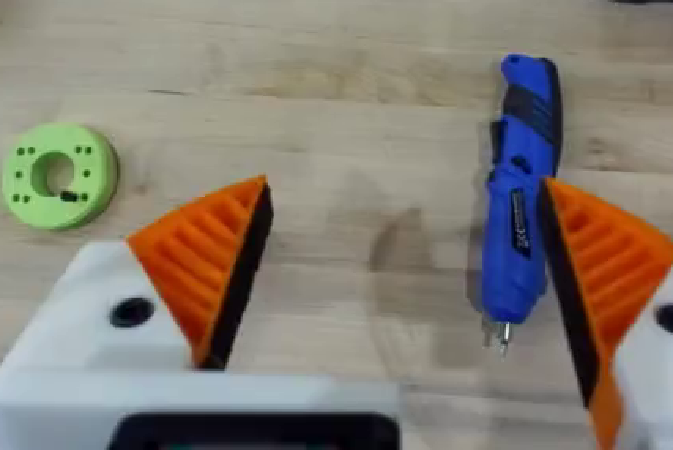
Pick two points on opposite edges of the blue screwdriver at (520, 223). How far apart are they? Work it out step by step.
Physical size ≈ 20.0 cm
Edge pixels: (514, 325), (531, 58)
Apparent size = sqrt((531 - 514)^2 + (325 - 58)^2) = 268 px
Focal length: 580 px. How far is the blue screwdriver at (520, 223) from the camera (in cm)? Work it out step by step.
Distance from the camera = focal length * physical size / apparent size = 580 * 20.0 / 268 = 43.3 cm
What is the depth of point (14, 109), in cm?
50.2
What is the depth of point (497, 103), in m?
0.477
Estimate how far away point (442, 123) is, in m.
0.477
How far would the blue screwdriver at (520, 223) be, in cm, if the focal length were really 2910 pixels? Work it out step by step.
Distance from the camera = focal length * physical size / apparent size = 2910 * 20.0 / 268 = 217.2 cm
